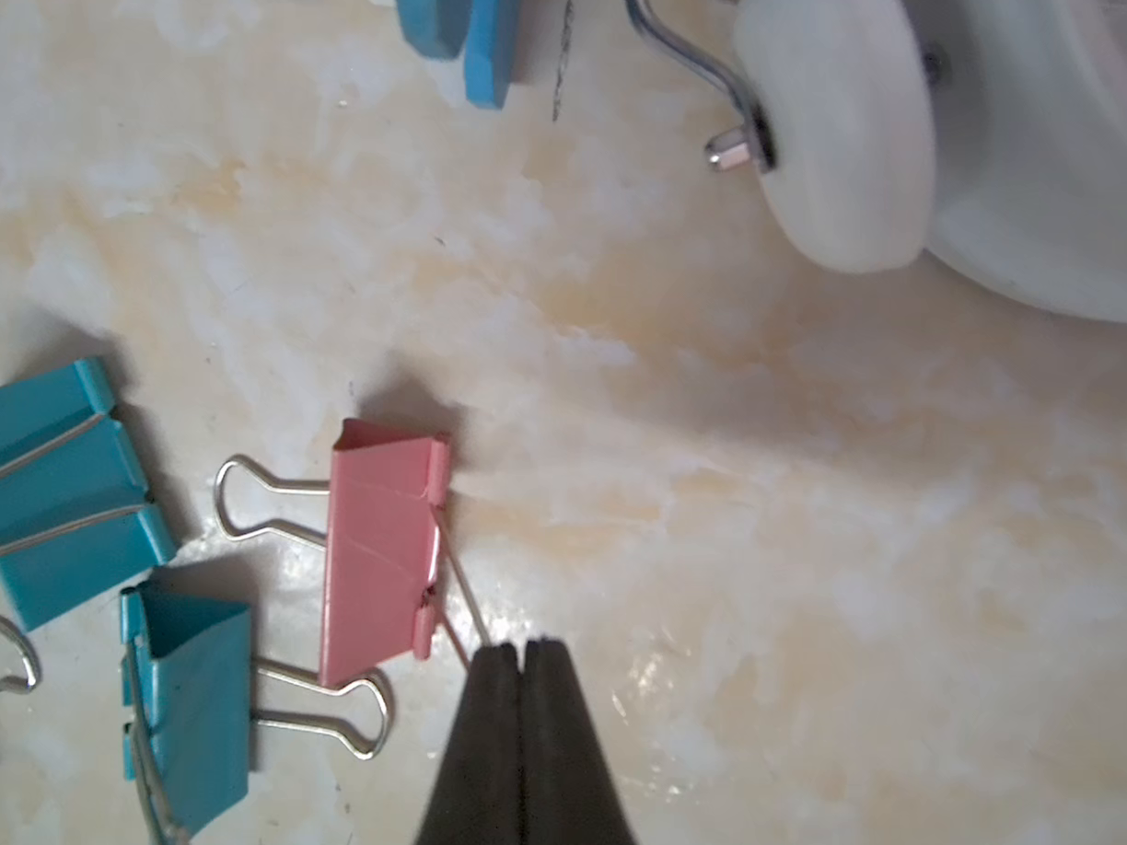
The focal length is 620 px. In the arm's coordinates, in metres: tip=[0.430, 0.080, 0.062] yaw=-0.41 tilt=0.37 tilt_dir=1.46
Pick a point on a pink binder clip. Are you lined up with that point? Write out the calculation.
Pink binder clip: pixel (379, 562)
Spot straight below the gripper: (541, 549)
Gap right in the image ≈ -0.034 m
Gap up in the image ≈ 0.001 m
Image right, in the arm's axes = (cos(yaw), sin(yaw)) = (cos(-0.41), sin(-0.41)) = (0.917, -0.399)
Image up, in the arm's axes = (-sin(yaw), cos(yaw)) = (0.399, 0.917)
Move = gap right · image right + gap up · image up = -0.034 · (0.917, -0.399) + 0.001 · (0.399, 0.917) = (-0.031, 0.014) m
New position = tip + move = (0.430, 0.080) + (-0.031, 0.014) = (0.399, 0.094) m
Distance to move = √((-0.031)² + 0.014²) = 0.034 m
Lined up (within 0.02 m)? 0.034 ≥ 0.02, so no
